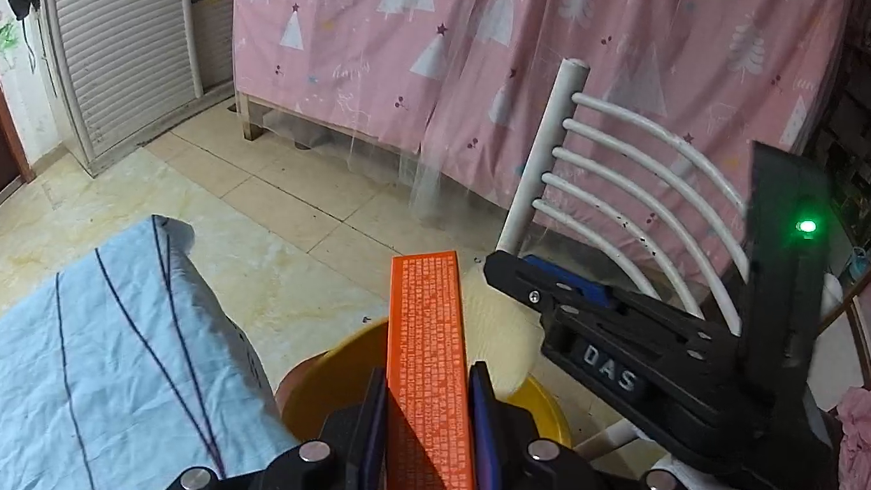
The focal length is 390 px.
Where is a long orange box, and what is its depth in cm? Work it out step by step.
Pixel: (429, 383)
Opposite edges: (389, 390), (468, 386)
Size in the image = √((468 - 389)² + (390 - 386)²) = 79 px
Actual size ≈ 2.3 cm
Depth = focal length · actual size / size in the image = 390 · 2.3 / 79 = 11.4 cm
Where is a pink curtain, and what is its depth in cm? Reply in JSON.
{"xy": [554, 7], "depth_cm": 83.1}
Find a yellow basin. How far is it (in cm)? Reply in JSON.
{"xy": [544, 408], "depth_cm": 32.7}
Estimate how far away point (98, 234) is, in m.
1.18
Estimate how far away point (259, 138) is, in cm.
167.1
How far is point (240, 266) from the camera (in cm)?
118.6
